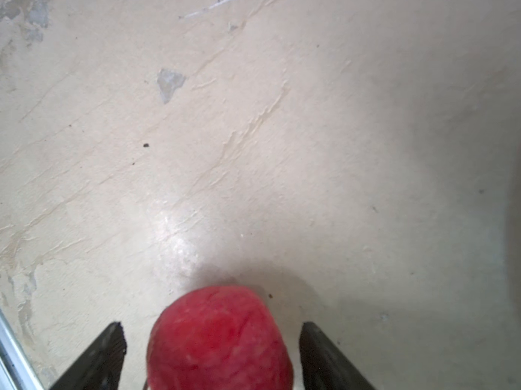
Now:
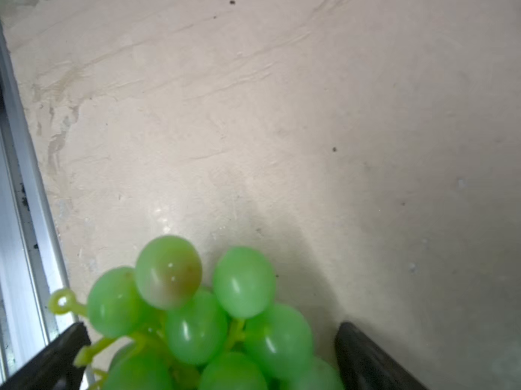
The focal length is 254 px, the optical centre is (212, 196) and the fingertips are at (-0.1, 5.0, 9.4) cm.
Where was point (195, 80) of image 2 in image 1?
[132, 235]
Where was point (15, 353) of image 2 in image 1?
out of view
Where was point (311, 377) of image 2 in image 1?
out of view
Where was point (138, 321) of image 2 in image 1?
out of view
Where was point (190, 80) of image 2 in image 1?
[127, 235]
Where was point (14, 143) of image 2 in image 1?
out of view
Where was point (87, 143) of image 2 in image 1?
[52, 310]
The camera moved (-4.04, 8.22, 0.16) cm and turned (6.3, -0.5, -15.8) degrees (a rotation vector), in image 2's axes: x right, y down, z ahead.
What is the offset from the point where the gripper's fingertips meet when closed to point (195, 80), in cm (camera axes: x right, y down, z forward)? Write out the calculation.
In image 1: (132, 235)
Lens distortion: small
Without the rotation = (132, 235) rotated by (-6.3, 0.5, 15.8) degrees = (121, 240)
Disparity in y = 240 - 80 = 160 px
Pixels from centre = 240 - 196 = 44 px
Depth = (focal length · move down - pixels from centre · move ahead) / disparity = (254 · 8.22 - 44 · 0.16) / 160 = (2087.88 - 7.04) / 160 = 2080.84 / 160 = 13.0 cm
Right of the camera ≈ -0.9 cm
Down from the camera ≈ -5.6 cm
From the fingertips = (right, down, depth) - fingertips = (-0.9, -5.6, 13.0) - (-0.1, 5.0, 9.4) = (-0.8, -10.6, 3.6) cm
Between the fingers? no
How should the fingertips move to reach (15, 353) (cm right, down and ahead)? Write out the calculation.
In image 1: out of view, so can't triangulate
Estimated depth ≈ 13.3 cm
Right of the camera ≈ -10.3 cm
Down from the camera ≈ 7.7 cm
From the fingertips = (right, down, depth) - fingertips = (-10.3, 7.7, 13.3) - (-0.1, 5.0, 9.4) = (-10.2, 2.7, 3.9) cm
Between the fingers? no
